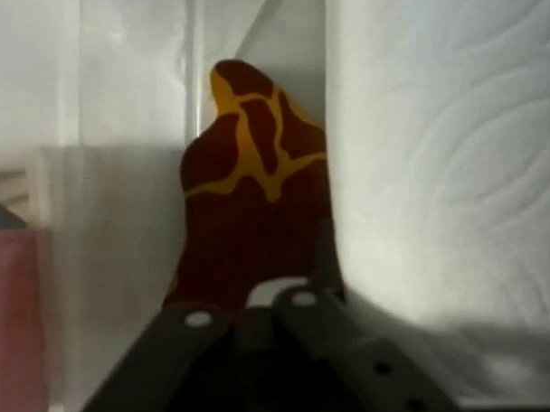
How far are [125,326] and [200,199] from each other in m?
0.046

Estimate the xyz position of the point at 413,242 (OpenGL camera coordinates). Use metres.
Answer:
(0.025, -0.007, -0.118)

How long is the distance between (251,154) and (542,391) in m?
0.101

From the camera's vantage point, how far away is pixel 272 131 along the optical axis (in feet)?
0.614

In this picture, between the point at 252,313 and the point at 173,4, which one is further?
the point at 173,4

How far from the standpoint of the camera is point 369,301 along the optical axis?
0.412 feet

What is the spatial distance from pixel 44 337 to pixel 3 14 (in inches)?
3.97

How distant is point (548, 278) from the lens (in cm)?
11.3

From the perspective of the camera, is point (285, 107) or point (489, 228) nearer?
point (489, 228)

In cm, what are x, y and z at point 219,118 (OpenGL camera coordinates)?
(-1.5, 2.5, -18.9)

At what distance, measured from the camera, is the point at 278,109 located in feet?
0.616

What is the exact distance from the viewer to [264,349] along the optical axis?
119mm

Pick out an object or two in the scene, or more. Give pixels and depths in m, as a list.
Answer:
- white roll [506,118]: 0.109 m

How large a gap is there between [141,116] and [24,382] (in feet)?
0.284

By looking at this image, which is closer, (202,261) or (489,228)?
(489,228)

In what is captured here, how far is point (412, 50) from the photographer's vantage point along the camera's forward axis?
112 mm

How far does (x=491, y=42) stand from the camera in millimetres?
107

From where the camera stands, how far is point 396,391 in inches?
3.62
